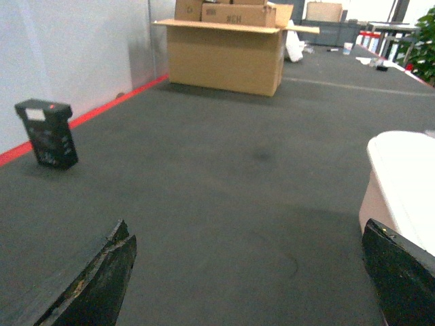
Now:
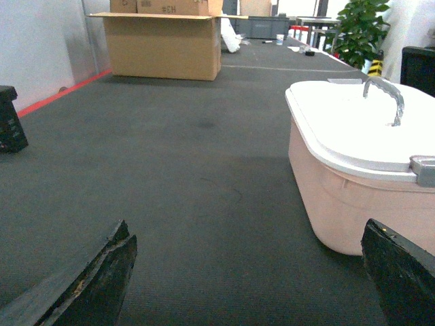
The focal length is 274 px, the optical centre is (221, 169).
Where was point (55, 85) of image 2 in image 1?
[113, 91]
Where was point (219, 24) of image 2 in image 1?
[285, 37]
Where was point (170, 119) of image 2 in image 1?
[222, 144]
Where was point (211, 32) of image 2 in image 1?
[276, 46]
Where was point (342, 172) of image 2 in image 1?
out of view
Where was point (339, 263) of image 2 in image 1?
out of view
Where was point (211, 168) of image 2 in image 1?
[264, 219]
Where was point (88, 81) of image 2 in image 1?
[145, 88]
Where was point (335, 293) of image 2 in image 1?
out of view
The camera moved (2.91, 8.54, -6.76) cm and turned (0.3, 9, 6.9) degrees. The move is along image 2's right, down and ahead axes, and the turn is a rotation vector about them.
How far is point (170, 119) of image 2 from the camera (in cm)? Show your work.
Match in image 1: (222, 144)
Lens distortion: small
With the camera's turn undone = (222, 144) rotated by (-0.3, -9, -6.9) degrees = (176, 148)
Shift in y = 148 - 119 = 29 px
Pixels from centre = 148 - 169 = -21 px
Depth = (focal length * move down - pixels from centre * move ahead) / shift = (274 * 8.54 - (-21) * (-6.76)) / 29 = (2339.96 - 141.96) / 29 = 2198 / 29 = 75.8 cm
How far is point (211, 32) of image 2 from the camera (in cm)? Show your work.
Match in image 1: (276, 46)
Lens distortion: small
With the camera's turn undone = (276, 46) rotated by (-0.3, -9, -6.9) degrees = (218, 46)
Shift in y = 46 - 32 = 14 px
Pixels from centre = 46 - 169 = -123 px
Depth = (focal length * move down - pixels from centre * move ahead) / shift = (274 * 8.54 - (-123) * (-6.76)) / 14 = (2339.96 - 831.48) / 14 = 1508.48 / 14 = 107.7 cm
